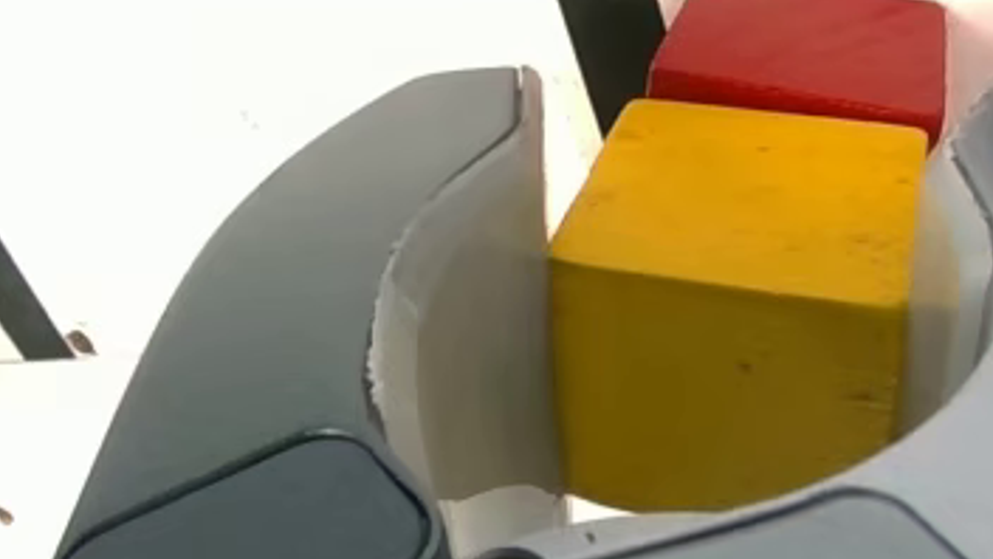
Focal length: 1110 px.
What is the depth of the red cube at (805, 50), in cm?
15.7
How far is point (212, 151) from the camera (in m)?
0.244
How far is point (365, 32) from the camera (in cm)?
21.5
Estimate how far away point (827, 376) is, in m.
0.113
